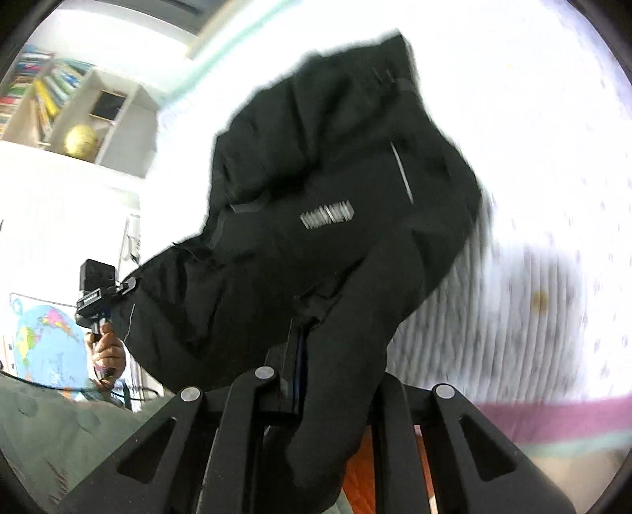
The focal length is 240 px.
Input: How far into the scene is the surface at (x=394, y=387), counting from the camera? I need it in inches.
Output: 3.0 in
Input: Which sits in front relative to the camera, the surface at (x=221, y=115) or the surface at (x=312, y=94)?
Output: the surface at (x=312, y=94)
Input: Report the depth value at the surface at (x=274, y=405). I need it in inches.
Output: 2.9 in
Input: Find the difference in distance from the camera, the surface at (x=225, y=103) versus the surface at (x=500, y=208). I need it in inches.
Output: 18.0 in
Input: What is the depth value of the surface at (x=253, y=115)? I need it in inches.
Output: 13.1 in
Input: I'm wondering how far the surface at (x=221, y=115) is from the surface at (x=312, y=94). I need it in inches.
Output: 21.0 in
